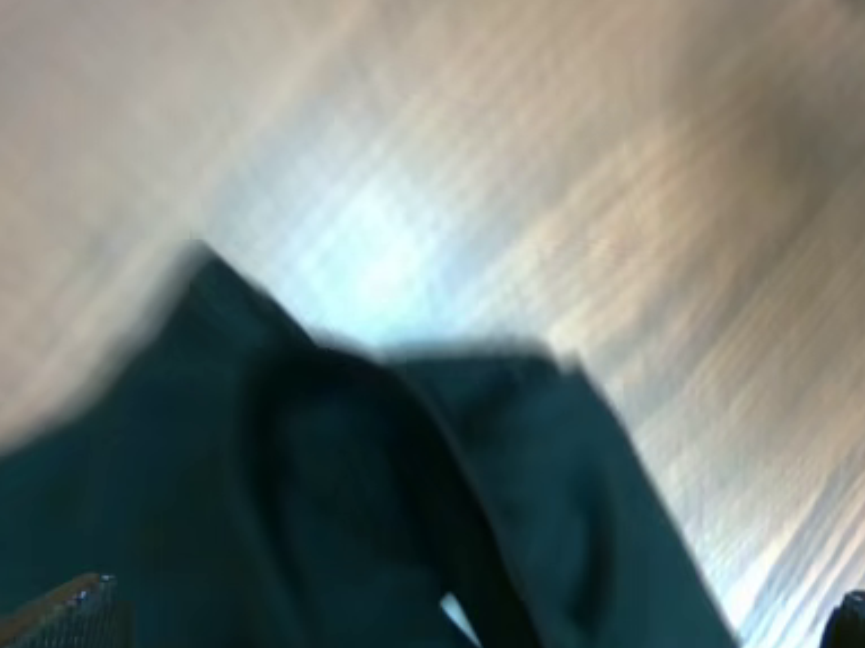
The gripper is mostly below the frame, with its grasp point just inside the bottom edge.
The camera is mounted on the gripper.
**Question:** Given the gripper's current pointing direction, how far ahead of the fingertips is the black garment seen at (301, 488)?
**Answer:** 16.4 cm

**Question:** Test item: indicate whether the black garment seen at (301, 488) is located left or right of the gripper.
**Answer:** left

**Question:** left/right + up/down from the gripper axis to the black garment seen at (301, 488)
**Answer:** left by 7.0 cm, down by 10.0 cm

